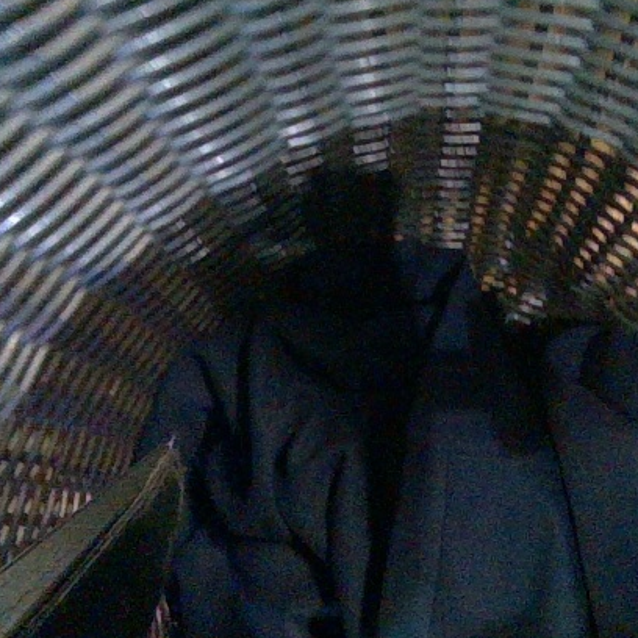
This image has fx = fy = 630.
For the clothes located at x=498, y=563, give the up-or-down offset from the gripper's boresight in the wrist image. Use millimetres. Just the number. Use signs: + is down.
142
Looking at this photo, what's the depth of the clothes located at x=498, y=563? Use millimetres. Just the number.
251
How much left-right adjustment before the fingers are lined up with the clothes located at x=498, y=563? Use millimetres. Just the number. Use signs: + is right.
42
